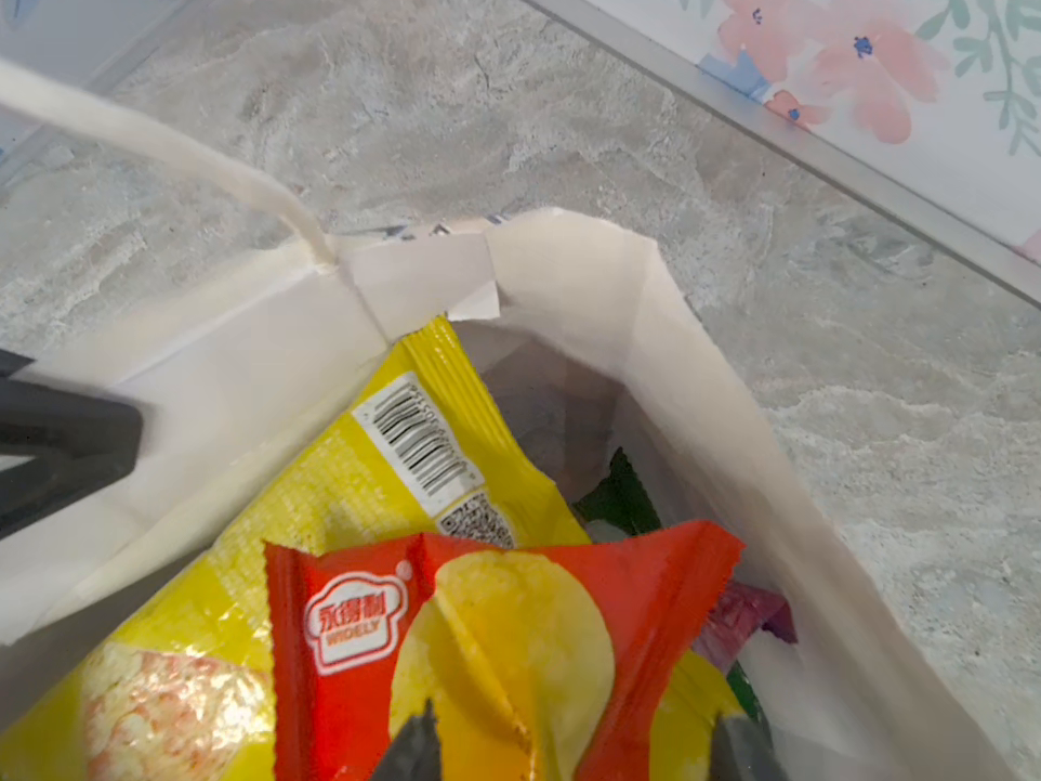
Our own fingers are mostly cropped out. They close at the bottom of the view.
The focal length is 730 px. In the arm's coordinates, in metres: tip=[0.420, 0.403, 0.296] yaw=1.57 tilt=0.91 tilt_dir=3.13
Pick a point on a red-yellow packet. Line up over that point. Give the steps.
Red-yellow packet: pixel (492, 659)
Spot straight below the gripper: (566, 748)
Offset right in the picture ≈ -0.014 m
Offset up in the picture ≈ 0.013 m
Picture right, in the arm's axes = (cos(yaw), sin(yaw)) = (cos(1.57), sin(1.57)) = (0.001, 1.000)
Picture up, in the arm's axes = (-sin(yaw), cos(yaw)) = (-1.000, 0.001)
Move = offset right · picture right + offset up · picture up = -0.014 · (0.001, 1.000) + 0.013 · (-1.000, 0.001) = (-0.013, -0.014) m
Goal = tip + move = (0.420, 0.403) + (-0.013, -0.014) = (0.407, 0.389) m
Distance to move = √((-0.013)² + (-0.014)²) = 0.019 m
Lined up already (within 0.02 m)? 0.019 < 0.02, so yes
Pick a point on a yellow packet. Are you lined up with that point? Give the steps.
Yellow packet: pixel (179, 705)
Spot straight below the gripper: (566, 748)
Offset right in the picture ≈ -0.084 m
Offset up in the picture ≈ 0.007 m
Picture right, in the arm's axes = (cos(yaw), sin(yaw)) = (cos(1.57), sin(1.57)) = (0.001, 1.000)
Picture up, in the arm's axes = (-sin(yaw), cos(yaw)) = (-1.000, 0.001)
Move = offset right · picture right + offset up · picture up = -0.084 · (0.001, 1.000) + 0.007 · (-1.000, 0.001) = (-0.007, -0.084) m
Goal = tip + move = (0.420, 0.403) + (-0.007, -0.084) = (0.413, 0.319) m
Distance to move = √((-0.007)² + (-0.084)²) = 0.084 m
Lined up (within 0.02 m)? 0.084 ≥ 0.02, so no
